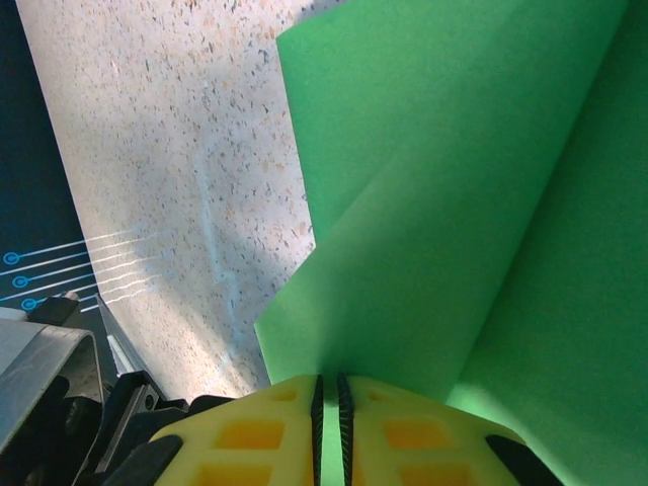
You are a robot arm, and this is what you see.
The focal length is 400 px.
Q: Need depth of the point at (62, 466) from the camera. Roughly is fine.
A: 10 centimetres
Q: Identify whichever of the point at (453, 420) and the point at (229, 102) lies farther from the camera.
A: The point at (229, 102)
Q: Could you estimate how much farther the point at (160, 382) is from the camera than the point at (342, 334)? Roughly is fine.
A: 32 centimetres
